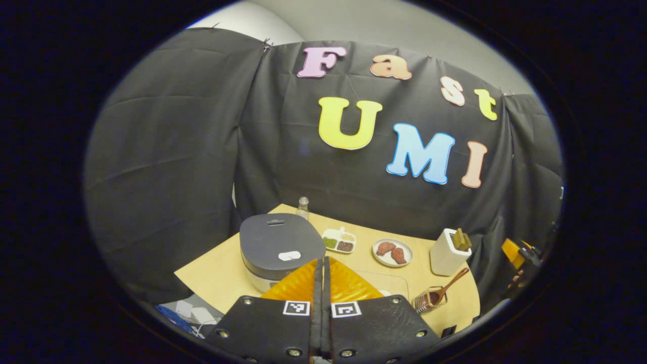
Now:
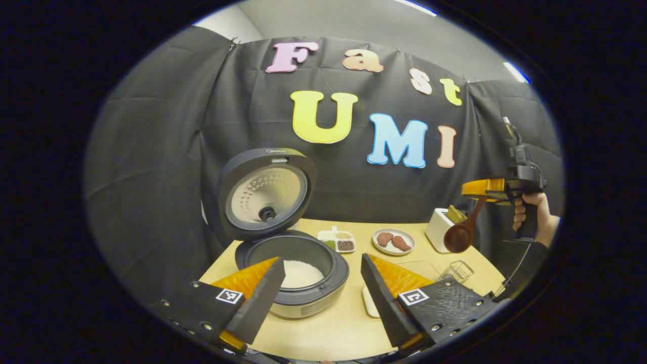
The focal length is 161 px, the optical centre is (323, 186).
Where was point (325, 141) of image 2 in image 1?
[347, 147]
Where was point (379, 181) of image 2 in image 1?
[396, 192]
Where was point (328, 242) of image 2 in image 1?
[331, 240]
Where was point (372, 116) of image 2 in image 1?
[396, 126]
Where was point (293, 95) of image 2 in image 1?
[321, 100]
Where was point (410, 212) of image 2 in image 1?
[424, 227]
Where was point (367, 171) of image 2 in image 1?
[385, 180]
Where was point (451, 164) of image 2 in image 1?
[476, 183]
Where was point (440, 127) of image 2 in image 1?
[469, 143]
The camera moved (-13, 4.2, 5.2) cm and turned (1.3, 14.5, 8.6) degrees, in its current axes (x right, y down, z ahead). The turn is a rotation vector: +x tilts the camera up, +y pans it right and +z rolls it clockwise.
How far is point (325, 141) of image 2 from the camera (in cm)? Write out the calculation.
Match in image 1: (347, 147)
Lens distortion: too large to triangulate
Depth by eye ≈ 81.3 cm
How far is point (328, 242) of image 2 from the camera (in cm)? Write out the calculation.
Match in image 1: (331, 240)
Lens distortion: too large to triangulate
Depth by eye ≈ 68.8 cm
